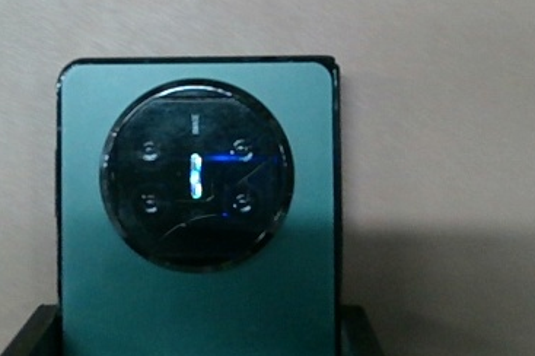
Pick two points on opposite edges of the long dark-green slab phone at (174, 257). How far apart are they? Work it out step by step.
True span ≈ 6.7 cm
Endpoints: (59, 257), (338, 257)
Span in the image = 338 − 59 = 279 px
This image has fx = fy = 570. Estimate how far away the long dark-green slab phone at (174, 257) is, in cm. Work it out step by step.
Depth = focal length × true span / span in the image = 570 × 6.7 / 279 = 13.7 cm
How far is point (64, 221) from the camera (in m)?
0.135
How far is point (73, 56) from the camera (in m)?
0.159
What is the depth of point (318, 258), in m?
0.134
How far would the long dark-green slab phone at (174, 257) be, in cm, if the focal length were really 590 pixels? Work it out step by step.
Depth = focal length × true span / span in the image = 590 × 6.7 / 279 = 14.2 cm
